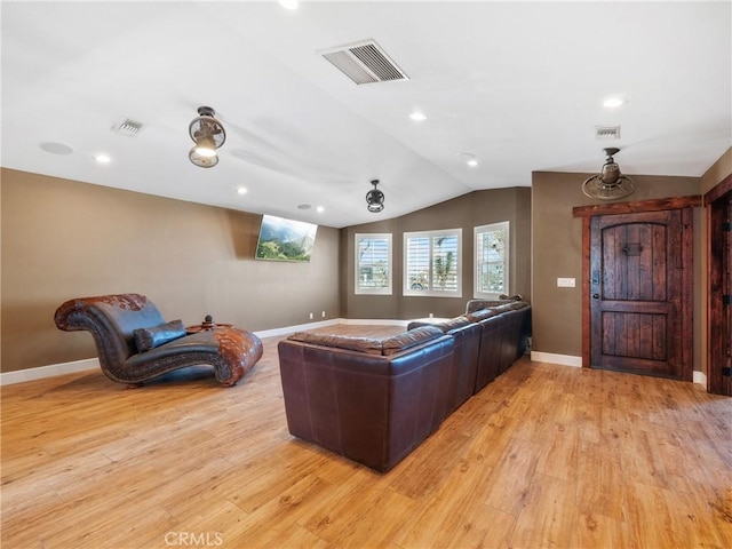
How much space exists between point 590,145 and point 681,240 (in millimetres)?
1676

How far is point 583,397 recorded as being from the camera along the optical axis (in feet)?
11.5

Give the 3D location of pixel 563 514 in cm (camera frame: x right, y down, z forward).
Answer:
(104, 126, 182)

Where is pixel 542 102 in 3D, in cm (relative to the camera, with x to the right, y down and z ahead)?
(144, -140, 281)

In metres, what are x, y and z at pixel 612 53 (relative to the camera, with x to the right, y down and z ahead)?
(1.50, -1.34, 2.10)

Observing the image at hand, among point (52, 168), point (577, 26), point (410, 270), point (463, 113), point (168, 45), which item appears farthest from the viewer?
point (410, 270)

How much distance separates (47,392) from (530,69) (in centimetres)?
543

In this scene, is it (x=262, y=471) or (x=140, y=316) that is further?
(x=140, y=316)

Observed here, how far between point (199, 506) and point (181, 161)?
154 inches

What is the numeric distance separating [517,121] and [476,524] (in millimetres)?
3213

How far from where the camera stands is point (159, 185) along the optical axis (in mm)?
4945

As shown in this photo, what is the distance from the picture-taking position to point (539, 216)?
193 inches

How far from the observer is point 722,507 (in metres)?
1.87

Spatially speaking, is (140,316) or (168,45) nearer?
(168,45)

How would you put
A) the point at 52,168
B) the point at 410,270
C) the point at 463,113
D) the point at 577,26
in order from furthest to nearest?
the point at 410,270 > the point at 52,168 > the point at 463,113 > the point at 577,26

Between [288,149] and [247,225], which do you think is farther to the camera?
[247,225]

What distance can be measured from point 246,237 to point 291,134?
10.2 ft

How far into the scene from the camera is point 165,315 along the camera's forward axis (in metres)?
5.35

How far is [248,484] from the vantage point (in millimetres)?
2076

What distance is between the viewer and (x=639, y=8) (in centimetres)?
174

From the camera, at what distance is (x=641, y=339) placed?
4305 mm

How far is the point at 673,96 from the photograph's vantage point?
98.3 inches

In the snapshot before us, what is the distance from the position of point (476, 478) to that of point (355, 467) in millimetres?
764
